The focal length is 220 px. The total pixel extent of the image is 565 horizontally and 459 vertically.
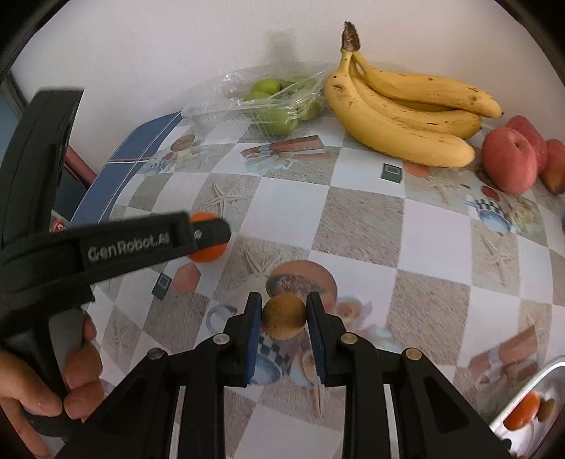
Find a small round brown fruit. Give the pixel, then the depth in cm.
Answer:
[284, 315], 11.1 cm

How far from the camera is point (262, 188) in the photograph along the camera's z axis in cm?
20.1

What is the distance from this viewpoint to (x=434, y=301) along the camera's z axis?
0.12 metres

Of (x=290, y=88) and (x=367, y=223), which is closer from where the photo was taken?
(x=367, y=223)

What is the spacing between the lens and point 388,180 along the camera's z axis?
170 mm

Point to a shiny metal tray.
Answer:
(542, 434)

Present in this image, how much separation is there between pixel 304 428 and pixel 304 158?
23.5 centimetres

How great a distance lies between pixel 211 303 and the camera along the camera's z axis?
0.17 meters

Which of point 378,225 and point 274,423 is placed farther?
point 378,225

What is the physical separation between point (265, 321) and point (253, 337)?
2.8 centimetres

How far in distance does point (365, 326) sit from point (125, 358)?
0.23 m

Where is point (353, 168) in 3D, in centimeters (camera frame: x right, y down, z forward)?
(6.7, -6.9, 18.6)

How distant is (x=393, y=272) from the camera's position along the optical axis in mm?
139

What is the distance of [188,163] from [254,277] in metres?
0.19

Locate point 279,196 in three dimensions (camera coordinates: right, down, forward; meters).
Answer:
(-0.002, -0.042, 0.192)

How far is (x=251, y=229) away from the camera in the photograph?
18.5cm

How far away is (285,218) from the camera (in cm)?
18.1

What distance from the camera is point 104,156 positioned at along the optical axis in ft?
2.12

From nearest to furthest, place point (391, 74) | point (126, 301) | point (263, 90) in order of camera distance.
point (391, 74), point (126, 301), point (263, 90)
